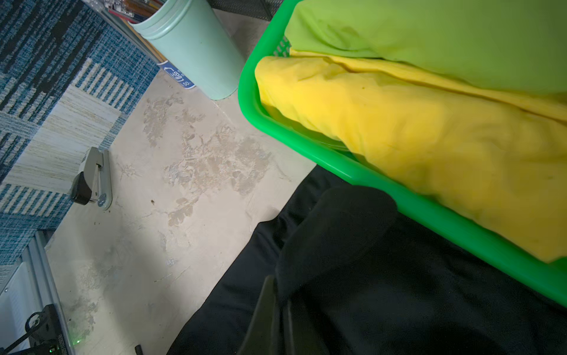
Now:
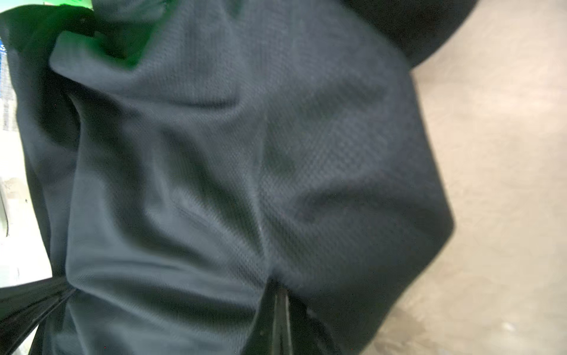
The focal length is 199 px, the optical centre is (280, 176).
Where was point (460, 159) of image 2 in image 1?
out of view
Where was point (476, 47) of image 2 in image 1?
out of view
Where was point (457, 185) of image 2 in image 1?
out of view
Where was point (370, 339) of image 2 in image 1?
out of view
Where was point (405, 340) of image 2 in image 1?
out of view
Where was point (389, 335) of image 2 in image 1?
out of view
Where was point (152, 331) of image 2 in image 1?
out of view
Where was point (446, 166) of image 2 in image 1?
out of view
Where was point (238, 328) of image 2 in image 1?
out of view
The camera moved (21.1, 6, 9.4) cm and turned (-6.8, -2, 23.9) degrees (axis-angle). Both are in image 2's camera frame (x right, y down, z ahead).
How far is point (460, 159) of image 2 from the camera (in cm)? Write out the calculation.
In image 1: out of view, so can't triangulate
Estimated depth: about 6.8 cm
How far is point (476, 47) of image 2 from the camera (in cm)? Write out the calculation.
In image 1: out of view, so can't triangulate
Estimated depth: about 6.5 cm
